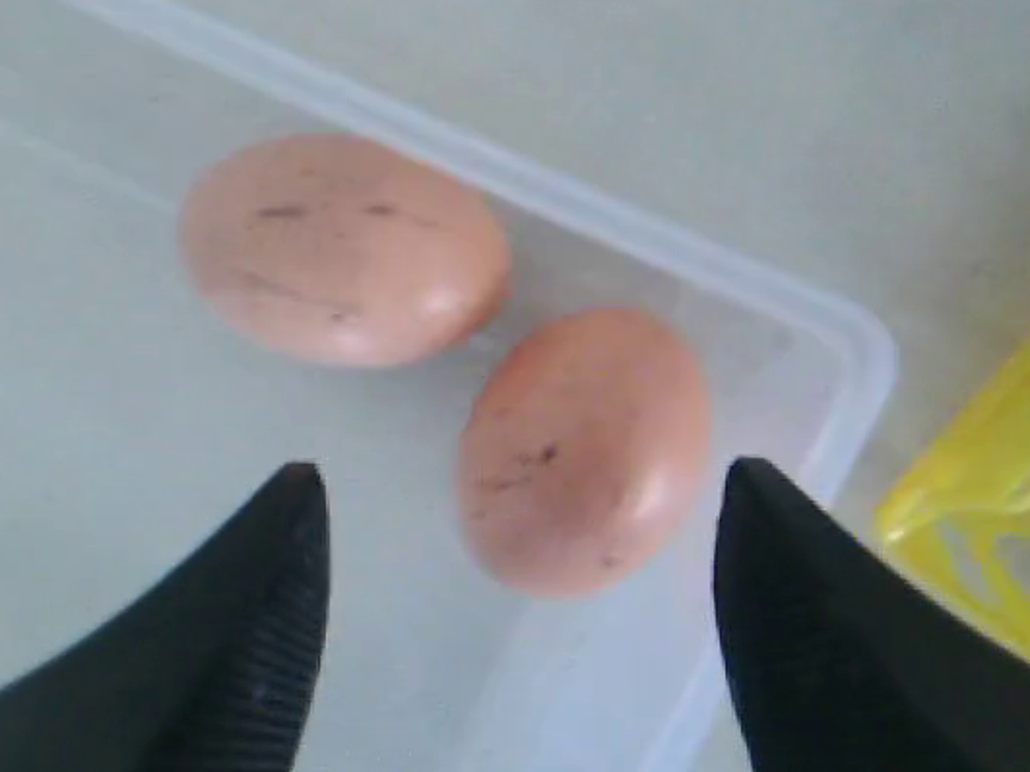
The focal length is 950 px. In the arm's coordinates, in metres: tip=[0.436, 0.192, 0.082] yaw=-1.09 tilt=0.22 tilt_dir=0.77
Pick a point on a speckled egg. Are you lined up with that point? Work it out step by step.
Speckled egg: pixel (584, 449)
Spot straight below the gripper: (536, 430)
Gap right in the image ≈ 0.008 m
Gap up in the image ≈ -0.002 m
Image right, in the arm's axes = (cos(yaw), sin(yaw)) = (cos(-1.09), sin(-1.09)) = (0.462, -0.887)
Image up, in the arm's axes = (-sin(yaw), cos(yaw)) = (0.887, 0.462)
Move = gap right × image right + gap up × image up = 0.008 × (0.462, -0.887) + (-0.002) × (0.887, 0.462) = (0.002, -0.008) m
New position = tip + move = (0.436, 0.192) + (0.002, -0.008) = (0.438, 0.184) m
Length of the move = √(0.002² + (-0.008)²) = 0.008 m
Lined up (within 0.02 m)? 0.008 < 0.02, so yes
